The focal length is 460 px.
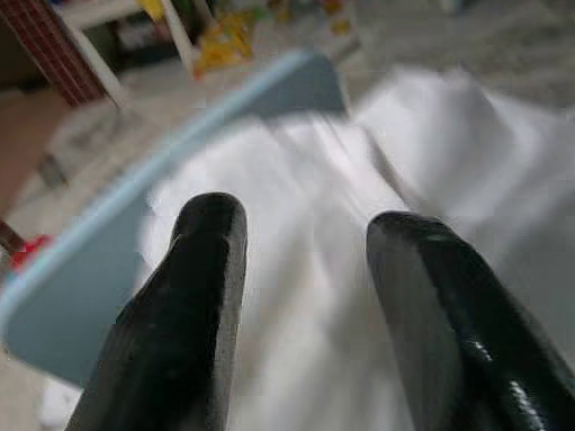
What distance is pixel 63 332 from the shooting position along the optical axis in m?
0.330

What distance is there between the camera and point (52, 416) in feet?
3.267

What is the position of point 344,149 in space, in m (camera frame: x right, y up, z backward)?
(0.027, 0.031, -0.212)

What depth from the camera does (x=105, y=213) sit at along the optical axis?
1.091ft

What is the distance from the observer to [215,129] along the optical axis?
370mm

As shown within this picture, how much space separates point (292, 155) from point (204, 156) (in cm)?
5.4

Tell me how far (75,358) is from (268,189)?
224mm

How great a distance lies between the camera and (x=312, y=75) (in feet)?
1.411

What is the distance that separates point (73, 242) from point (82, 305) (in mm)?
47

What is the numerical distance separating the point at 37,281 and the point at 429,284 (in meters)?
0.314

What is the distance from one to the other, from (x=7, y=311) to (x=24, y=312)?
10 mm

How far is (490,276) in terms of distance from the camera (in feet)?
0.227

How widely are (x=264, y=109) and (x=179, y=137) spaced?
3.14 inches

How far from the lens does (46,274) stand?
31.7 centimetres

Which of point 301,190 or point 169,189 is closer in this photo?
point 301,190

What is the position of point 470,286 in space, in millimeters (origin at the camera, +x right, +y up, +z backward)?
(26, -10, -66)

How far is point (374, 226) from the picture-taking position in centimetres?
11.3

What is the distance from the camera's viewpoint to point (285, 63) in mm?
419

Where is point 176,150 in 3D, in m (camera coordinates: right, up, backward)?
(-0.088, 0.052, -0.360)

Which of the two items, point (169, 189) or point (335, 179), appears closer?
point (335, 179)
